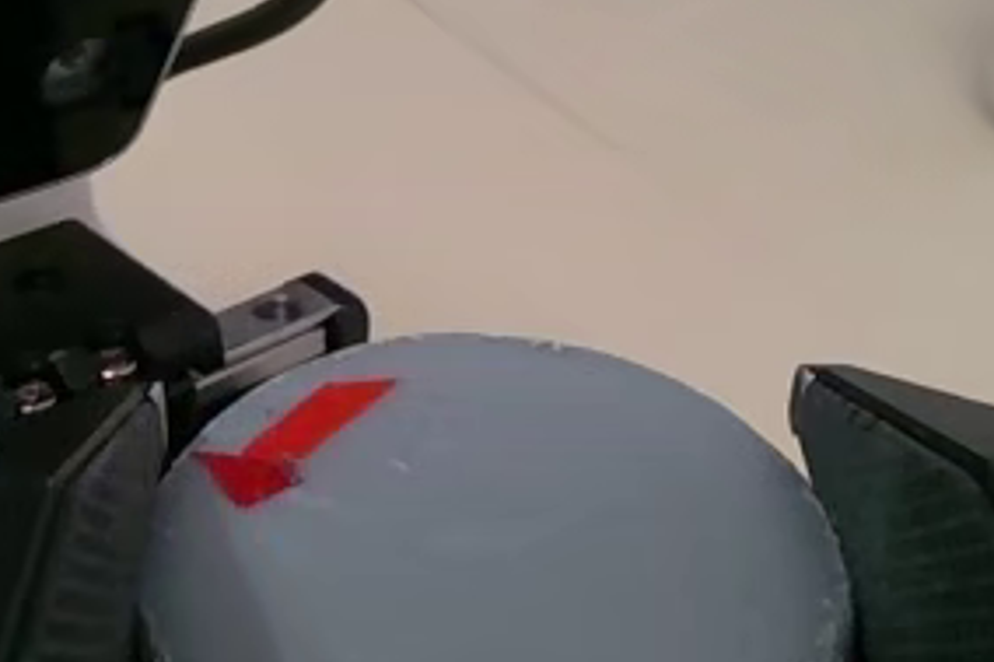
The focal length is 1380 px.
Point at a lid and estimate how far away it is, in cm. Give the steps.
Location: (481, 618)
Edges: (148, 632), (848, 632)
Apparent span = 848 − 148 = 700 px
Physical span ≈ 4.4 cm
Depth = focal length × physical span / apparent span = 1380 × 4.4 / 700 = 8.7 cm
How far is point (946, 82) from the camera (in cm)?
57.9
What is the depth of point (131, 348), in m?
0.153
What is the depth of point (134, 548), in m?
0.091
